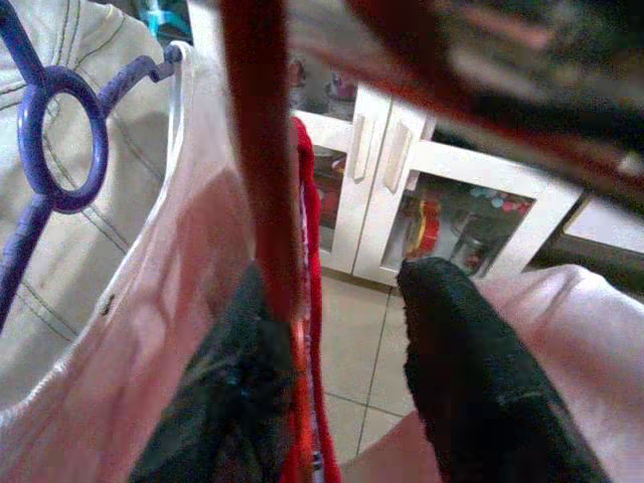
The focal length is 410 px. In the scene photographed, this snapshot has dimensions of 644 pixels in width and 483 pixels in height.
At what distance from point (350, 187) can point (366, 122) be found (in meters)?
0.154

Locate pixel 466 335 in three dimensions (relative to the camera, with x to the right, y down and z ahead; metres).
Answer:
(0.025, 0.017, 0.069)

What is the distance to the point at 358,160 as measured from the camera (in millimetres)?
786

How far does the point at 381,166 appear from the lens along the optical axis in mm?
778

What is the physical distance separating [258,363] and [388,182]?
75.5cm

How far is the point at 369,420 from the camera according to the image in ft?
2.759

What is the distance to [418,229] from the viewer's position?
920 mm

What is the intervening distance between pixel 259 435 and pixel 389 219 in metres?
0.826

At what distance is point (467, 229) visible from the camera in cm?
88.2

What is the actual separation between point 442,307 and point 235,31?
2.28 inches

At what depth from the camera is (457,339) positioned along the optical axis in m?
0.070

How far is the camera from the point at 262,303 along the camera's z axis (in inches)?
2.88

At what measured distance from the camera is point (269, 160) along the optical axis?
0.068m

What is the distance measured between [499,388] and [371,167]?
0.747m

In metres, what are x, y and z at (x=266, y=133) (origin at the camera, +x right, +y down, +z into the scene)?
(-0.009, -0.016, 0.065)

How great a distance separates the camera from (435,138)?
0.724 meters

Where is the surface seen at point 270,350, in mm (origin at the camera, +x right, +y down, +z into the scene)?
(-9, 19, 68)

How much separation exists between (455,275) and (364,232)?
83.3 cm
